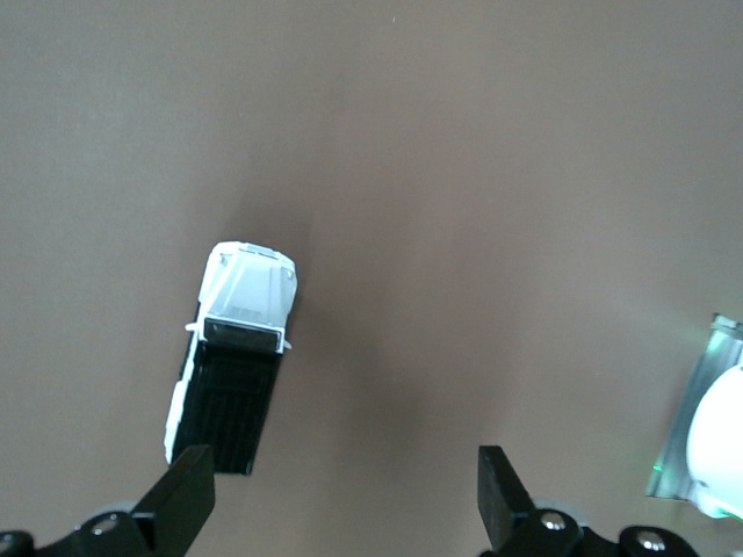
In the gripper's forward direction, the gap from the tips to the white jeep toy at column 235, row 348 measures 0.065 m.
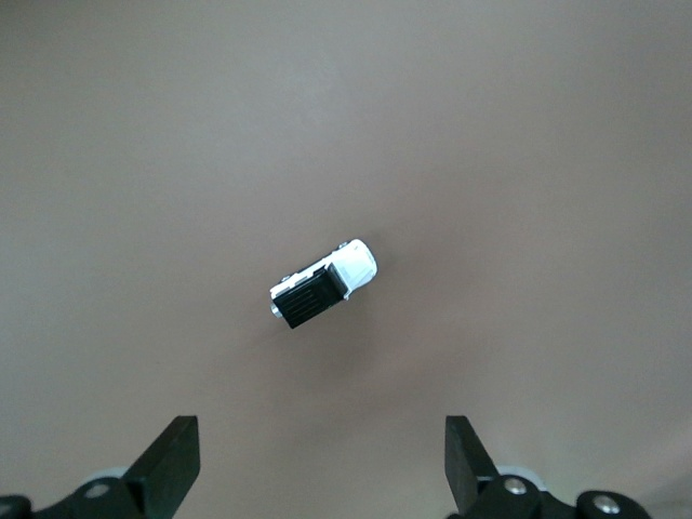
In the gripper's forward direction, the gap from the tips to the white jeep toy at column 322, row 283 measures 0.299 m.
